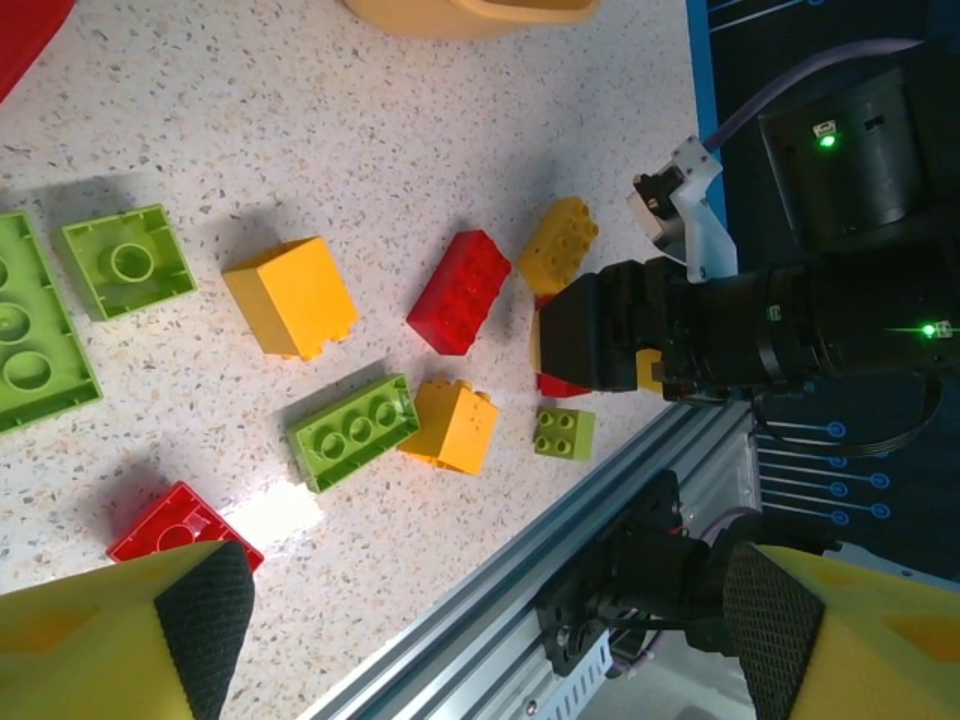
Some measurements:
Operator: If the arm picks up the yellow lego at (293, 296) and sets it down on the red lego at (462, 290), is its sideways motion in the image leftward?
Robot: no
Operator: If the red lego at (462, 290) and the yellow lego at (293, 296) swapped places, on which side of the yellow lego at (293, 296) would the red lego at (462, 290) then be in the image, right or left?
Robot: left
